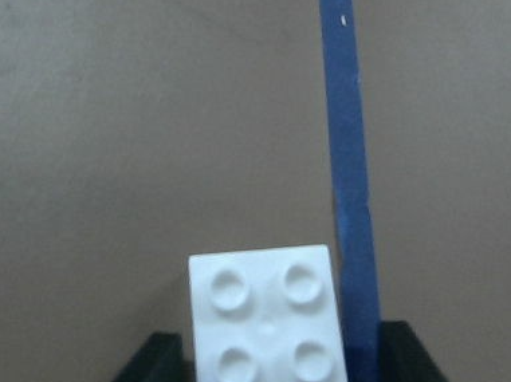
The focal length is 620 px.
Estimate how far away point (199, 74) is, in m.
0.174
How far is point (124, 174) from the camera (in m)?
0.163
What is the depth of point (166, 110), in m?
0.170
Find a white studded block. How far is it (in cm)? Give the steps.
Pixel: (264, 307)
Edge pixels: (194, 333), (336, 318)
Size in the image = √((336 - 194)² + (333 - 318)²) = 143 px
True size ≈ 3.1 cm
Distance from the camera = focal length × true size / size in the image = 620 × 3.1 / 143 = 13.4 cm
